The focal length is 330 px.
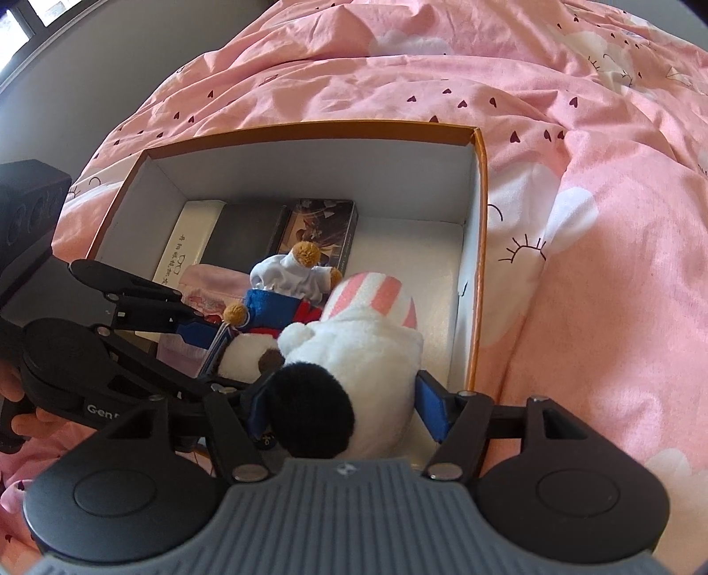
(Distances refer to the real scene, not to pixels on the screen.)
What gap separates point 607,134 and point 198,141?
379 mm

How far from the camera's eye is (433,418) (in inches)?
4.01

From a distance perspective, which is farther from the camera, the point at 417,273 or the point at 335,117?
the point at 335,117

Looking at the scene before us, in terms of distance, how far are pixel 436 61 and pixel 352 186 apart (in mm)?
274

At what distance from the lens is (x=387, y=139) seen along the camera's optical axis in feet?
0.675

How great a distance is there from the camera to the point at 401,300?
162mm

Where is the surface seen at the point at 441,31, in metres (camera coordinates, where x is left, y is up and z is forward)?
(-0.135, 0.387, 0.351)

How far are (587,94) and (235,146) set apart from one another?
375 millimetres

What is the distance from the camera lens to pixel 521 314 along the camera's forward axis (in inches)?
9.27

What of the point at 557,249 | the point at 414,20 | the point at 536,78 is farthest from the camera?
the point at 414,20

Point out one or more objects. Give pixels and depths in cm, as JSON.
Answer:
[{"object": "box", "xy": [480, 248], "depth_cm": 15.3}, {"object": "white toy", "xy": [367, 354], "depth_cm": 12.7}]

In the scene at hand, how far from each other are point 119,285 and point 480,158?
229 mm

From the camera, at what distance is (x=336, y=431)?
107 millimetres

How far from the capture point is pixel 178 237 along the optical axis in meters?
0.309

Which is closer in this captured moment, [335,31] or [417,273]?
[417,273]

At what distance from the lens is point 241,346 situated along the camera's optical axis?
7.22 inches

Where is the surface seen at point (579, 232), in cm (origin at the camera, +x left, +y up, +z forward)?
(-16.7, 4.7, 19.3)

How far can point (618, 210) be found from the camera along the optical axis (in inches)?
6.77
